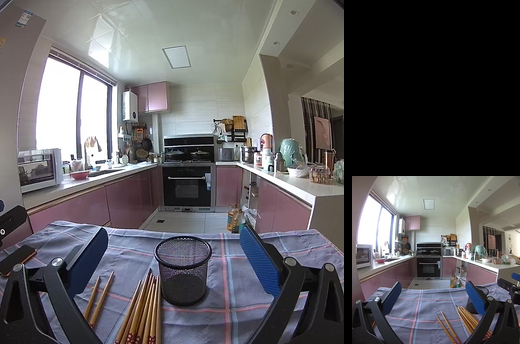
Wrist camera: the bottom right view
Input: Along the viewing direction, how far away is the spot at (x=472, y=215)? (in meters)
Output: Approximately 1.710 meters.
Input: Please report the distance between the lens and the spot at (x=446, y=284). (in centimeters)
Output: 216.5 centimeters or so.
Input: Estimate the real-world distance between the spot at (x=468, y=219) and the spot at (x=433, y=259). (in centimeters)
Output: approx 157.0 centimeters
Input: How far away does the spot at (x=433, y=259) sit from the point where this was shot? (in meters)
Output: Around 2.459 meters.
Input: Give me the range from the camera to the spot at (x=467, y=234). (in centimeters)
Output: Close to 199.6 centimeters.
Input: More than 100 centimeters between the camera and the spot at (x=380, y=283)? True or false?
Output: false
